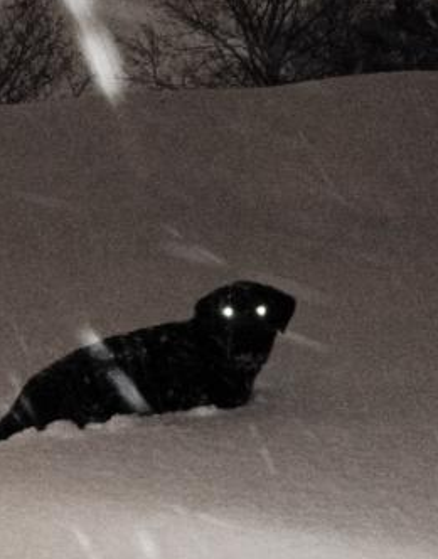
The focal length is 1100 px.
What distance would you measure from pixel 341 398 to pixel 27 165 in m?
6.01

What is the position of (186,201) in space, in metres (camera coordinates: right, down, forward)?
(-0.27, -0.63, 8.96)

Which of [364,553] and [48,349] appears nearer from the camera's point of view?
[364,553]

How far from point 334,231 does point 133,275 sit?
2.50m

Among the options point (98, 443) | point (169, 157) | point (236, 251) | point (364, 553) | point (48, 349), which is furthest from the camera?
point (169, 157)

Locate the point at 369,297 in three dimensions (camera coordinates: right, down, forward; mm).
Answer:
(834, 101, 6163)

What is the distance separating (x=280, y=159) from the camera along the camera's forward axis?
10.1 metres

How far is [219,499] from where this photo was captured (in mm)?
2862

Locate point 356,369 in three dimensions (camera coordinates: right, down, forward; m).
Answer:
(0.57, 0.37, 4.57)

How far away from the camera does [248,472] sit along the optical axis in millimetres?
3096

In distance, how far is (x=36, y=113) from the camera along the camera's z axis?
10848mm

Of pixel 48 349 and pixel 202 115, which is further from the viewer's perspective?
pixel 202 115

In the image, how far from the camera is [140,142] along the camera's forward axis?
1029cm

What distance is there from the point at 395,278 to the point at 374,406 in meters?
3.00

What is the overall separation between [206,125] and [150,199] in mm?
2119

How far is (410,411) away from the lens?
378 centimetres

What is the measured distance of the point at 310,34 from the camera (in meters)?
24.0

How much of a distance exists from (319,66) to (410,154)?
1409cm

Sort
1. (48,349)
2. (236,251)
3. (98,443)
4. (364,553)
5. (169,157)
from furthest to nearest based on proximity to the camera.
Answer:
(169,157)
(236,251)
(48,349)
(98,443)
(364,553)

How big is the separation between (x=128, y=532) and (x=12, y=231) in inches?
206

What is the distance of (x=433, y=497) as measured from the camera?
2851mm

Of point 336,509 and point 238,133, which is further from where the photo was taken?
point 238,133

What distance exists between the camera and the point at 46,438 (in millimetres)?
3468
